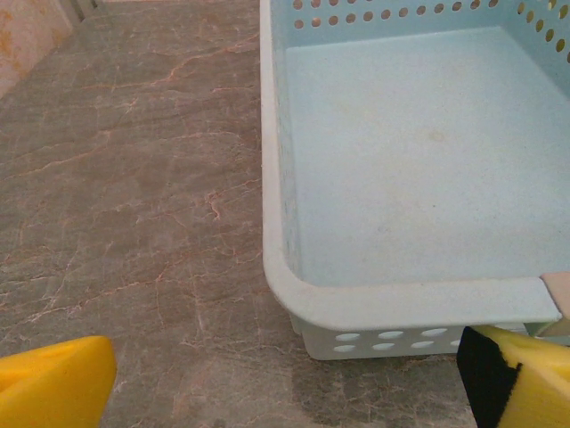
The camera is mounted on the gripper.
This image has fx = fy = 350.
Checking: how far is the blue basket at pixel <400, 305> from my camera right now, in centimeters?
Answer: Roughly 7.9 centimetres.
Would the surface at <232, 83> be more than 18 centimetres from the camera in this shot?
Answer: yes
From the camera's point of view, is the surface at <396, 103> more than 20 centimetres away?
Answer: yes
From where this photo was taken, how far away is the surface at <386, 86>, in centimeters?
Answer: It's roughly 26.5 centimetres from the lens.
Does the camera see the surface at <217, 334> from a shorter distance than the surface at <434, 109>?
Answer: yes
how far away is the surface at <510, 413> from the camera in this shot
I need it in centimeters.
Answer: Approximately 7.4 centimetres.
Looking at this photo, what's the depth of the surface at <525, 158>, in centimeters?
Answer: It's 21.0 centimetres away.
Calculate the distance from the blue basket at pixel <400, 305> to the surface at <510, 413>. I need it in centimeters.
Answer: roughly 3.1 centimetres
